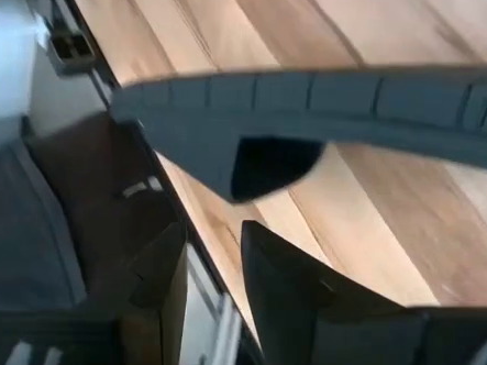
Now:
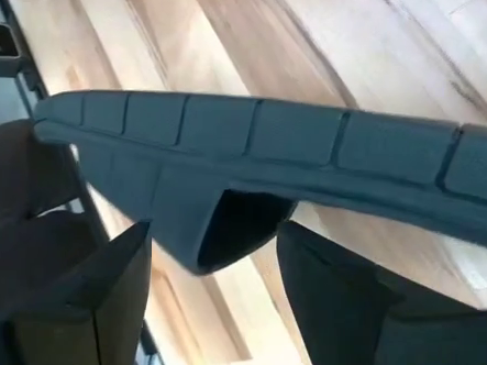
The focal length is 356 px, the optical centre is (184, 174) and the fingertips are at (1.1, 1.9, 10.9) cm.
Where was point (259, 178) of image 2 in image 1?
[261, 123]
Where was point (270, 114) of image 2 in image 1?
[265, 83]
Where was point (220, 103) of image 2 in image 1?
[231, 80]
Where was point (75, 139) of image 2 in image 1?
[140, 115]
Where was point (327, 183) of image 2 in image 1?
[305, 122]
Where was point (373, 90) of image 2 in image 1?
[374, 44]
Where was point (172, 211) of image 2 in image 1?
[208, 155]
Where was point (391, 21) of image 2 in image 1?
out of view
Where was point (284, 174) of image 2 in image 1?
[278, 119]
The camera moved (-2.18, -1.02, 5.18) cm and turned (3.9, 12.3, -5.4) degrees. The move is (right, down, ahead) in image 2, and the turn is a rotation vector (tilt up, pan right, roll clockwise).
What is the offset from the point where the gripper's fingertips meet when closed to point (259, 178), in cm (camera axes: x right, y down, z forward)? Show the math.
Same point in image 1: (261, 123)
Lens distortion: small
Corrected for the turn = (261, 123) rotated by (-3.9, -12.3, 5.4) degrees = (186, 152)
Parallax in x = 186 − 259 = -73 px
Pixels from centre = 186 − 184 = 2 px
Depth = (focal length × move right − pixels from centre × move ahead) ÷ parallax = (356 × (-2.18) − 2 × 5.18) ÷ (-73) = (-776.08 − 10.36) ÷ (-73) = -786.44 ÷ (-73) = 10.8 cm
Right of the camera = (x − centre x) × depth ÷ focal length = (259 − 184) × 10.8 ÷ 356 = 2.3 cm
Down from the camera = (y − centre y) × depth ÷ focal length = (178 − 174) × 10.8 ÷ 356 = 0.1 cm
From the fingertips = (right, down, depth) − fingertips = (2.3, 0.1, 10.8) − (1.1, 1.9, 10.9) = (1.2, -1.8, -0.1) cm
Between the fingers? maybe
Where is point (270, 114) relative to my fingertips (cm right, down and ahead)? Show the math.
Same point in image 1: (265, 83)
Lens distortion: small
Corrected for the turn = (265, 83) rotated by (-3.9, -12.3, 5.4) degrees = (193, 115)
Parallax in x = 193 − 270 = -77 px
Pixels from centre = 193 − 184 = 9 px
Depth = (focal length × move right − pixels from centre × move ahead) ÷ parallax = (356 × (-2.18) − 9 × 5.18) ÷ (-77) = (-776.08 − 46.62) ÷ (-77) = -822.7 ÷ (-77) = 10.7 cm
Right of the camera = (x − centre x) × depth ÷ focal length = (270 − 184) × 10.7 ÷ 356 = 2.6 cm
Down from the camera = (y − centre y) × depth ÷ focal length = (114 − 174) × 10.7 ÷ 356 = -1.8 cm
From the fingertips = (right, down, depth) − fingertips = (2.6, -1.8, 10.7) − (1.1, 1.9, 10.9) = (1.5, -3.7, -0.2) cm
Between the fingers? no
